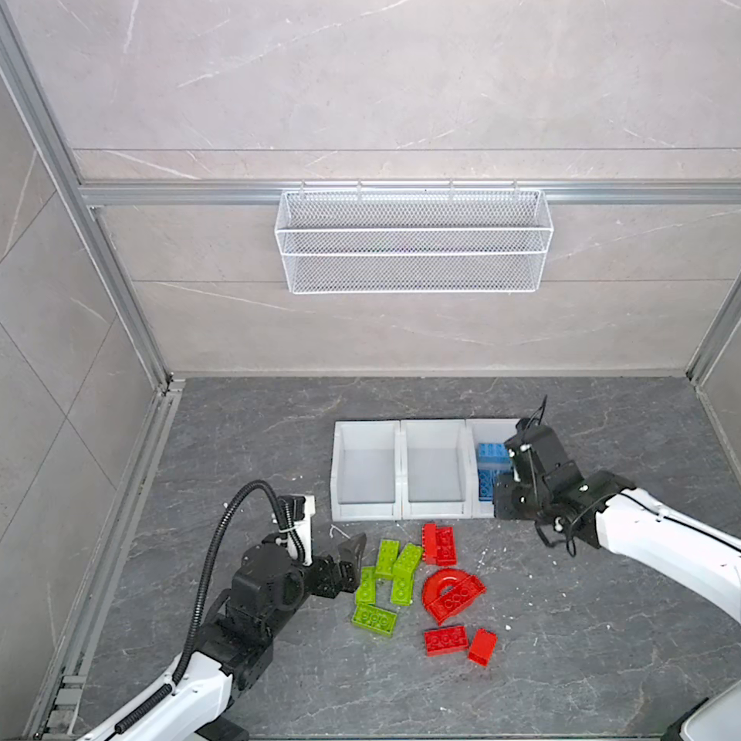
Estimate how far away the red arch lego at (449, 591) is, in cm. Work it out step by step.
Edges: (426, 608), (472, 574)
Physical size ≈ 9.2 cm
Size in the image = sqrt((472 - 426)^2 + (608 - 574)^2) = 57 px
Focal length ≈ 560 px
Distance from the camera = focal length * physical size / size in the image = 560 * 9.2 / 57 = 90.4 cm
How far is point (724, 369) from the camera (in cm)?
122.2
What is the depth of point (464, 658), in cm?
85.2
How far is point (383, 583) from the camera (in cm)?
92.7
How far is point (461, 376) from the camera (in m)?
1.23
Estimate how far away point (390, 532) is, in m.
0.99
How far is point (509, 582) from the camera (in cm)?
92.8
